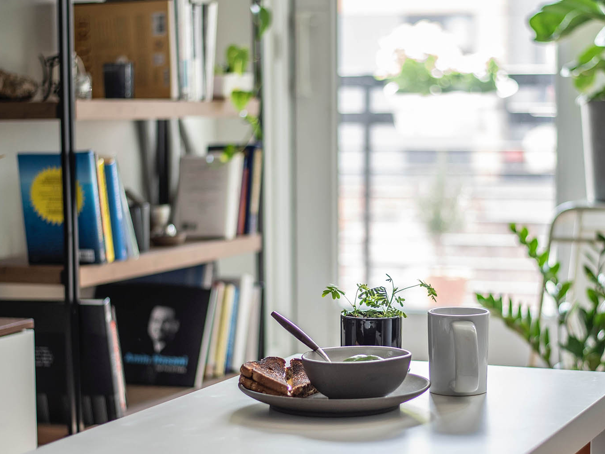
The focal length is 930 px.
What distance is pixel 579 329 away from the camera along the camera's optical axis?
9.80ft

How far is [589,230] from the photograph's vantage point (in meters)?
2.81

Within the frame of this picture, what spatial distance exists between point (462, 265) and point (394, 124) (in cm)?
55

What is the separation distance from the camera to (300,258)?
134 inches

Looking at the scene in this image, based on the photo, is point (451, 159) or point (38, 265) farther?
point (451, 159)

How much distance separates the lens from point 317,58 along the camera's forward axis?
3.32 m

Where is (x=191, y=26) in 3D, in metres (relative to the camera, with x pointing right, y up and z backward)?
(-0.30, 0.53, -2.49)

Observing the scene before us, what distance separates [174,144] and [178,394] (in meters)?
0.90

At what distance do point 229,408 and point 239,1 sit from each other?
91.0 inches

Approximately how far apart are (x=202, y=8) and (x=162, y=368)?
98 cm

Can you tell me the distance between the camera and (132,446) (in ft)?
3.39

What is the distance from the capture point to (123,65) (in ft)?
7.42

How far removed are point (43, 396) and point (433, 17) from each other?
6.08 feet

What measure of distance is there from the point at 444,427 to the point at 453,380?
16 cm

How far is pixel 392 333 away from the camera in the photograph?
128cm

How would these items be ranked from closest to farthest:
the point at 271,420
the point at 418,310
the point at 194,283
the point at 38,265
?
the point at 271,420
the point at 38,265
the point at 194,283
the point at 418,310

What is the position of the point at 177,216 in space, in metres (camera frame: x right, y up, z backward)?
(-0.36, 0.03, -2.73)

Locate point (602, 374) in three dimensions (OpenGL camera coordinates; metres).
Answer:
(0.45, -0.22, -1.36)

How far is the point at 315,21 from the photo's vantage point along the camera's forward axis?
331cm

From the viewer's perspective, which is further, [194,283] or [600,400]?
[194,283]

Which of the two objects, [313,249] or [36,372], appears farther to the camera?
[313,249]

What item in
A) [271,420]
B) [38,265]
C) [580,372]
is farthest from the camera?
[38,265]

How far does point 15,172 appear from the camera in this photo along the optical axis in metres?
2.33
